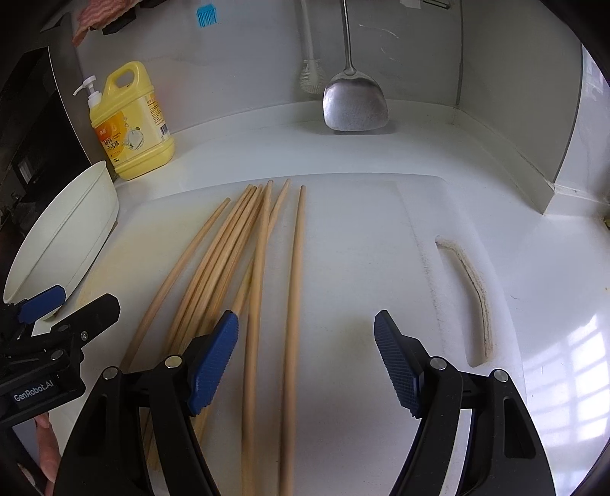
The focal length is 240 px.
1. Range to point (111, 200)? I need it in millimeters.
237 millimeters
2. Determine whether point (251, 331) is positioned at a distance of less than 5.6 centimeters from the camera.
No
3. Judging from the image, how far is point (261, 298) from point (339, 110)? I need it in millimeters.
283 millimeters
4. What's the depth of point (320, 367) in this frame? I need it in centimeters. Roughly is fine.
11 centimeters
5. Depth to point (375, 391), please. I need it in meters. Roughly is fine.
0.10 meters
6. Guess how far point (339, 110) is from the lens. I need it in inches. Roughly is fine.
11 inches
